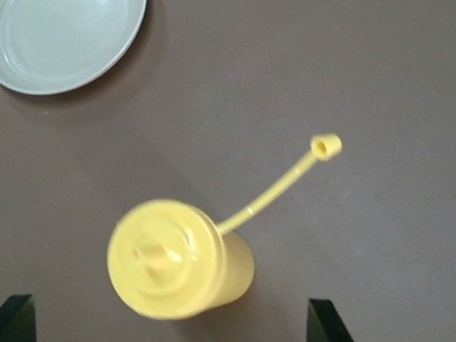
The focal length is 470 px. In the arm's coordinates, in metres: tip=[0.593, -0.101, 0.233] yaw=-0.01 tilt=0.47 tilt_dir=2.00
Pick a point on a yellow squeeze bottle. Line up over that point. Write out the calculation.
Yellow squeeze bottle: pixel (173, 262)
Spot straight below the gripper: (215, 301)
Offset right in the picture ≈ -0.019 m
Offset up in the picture ≈ 0.020 m
Picture right, in the arm's axes = (cos(yaw), sin(yaw)) = (cos(-0.01), sin(-0.01)) = (1.000, -0.010)
Picture up, in the arm's axes = (-sin(yaw), cos(yaw)) = (0.010, 1.000)
Move = offset right × picture right + offset up × picture up = -0.019 × (1.000, -0.010) + 0.020 × (0.010, 1.000) = (-0.019, 0.020) m
Goal = tip + move = (0.593, -0.101) + (-0.019, 0.020) = (0.574, -0.081) m
Length of the move = √((-0.019)² + 0.020²) = 0.028 m
Already lined up (within 0.02 m)? 0.028 ≥ 0.02, so no
